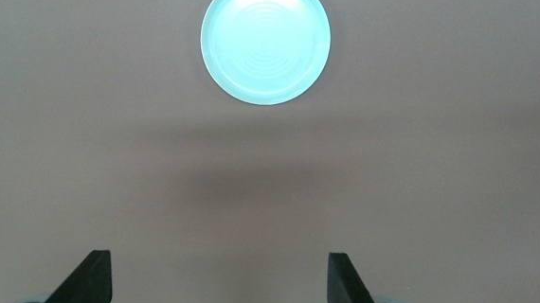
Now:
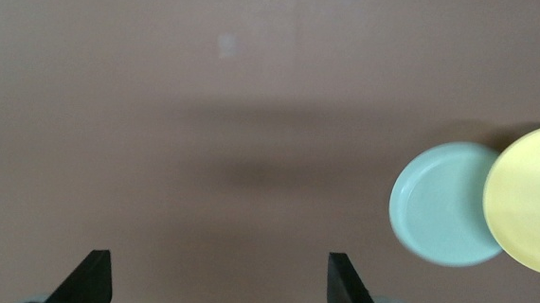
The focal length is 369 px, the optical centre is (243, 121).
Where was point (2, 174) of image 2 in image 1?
[24, 121]
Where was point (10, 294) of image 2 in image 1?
[42, 246]
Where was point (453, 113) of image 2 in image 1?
[466, 14]
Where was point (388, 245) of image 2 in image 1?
[413, 152]
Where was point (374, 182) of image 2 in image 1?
[396, 90]
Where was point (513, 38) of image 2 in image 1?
out of view
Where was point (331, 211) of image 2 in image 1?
[356, 123]
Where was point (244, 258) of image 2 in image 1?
[276, 181]
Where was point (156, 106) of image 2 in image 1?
[179, 33]
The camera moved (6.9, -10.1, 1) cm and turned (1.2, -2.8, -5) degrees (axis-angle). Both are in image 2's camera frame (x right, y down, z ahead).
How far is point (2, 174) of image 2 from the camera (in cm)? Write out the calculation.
Match in image 1: (24, 121)
Lens distortion: small
Corrected for the turn = (24, 121) rotated by (-1.2, 2.8, 5) degrees = (48, 111)
Disparity in y = 111 - 174 = -63 px
Pixels from centre = 111 - 121 = -10 px
Depth = (focal length * move down - pixels from centre * move ahead) / disparity = (369 * (-10.1) - (-10) * 1) / (-63) = (-3726.9 - (-10)) / (-63) = -3716.9 / (-63) = 59.0 cm
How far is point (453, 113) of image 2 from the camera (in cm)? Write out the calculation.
Match in image 1: (466, 14)
Lens distortion: small
Corrected for the turn = (466, 14) rotated by (-1.2, 2.8, 5) degrees = (499, 40)
Disparity in y = 40 - 113 = -73 px
Pixels from centre = 40 - 121 = -81 px
Depth = (focal length * move down - pixels from centre * move ahead) / disparity = (369 * (-10.1) - (-81) * 1) / (-73) = (-3726.9 - (-81)) / (-73) = -3645.9 / (-73) = 49.9 cm
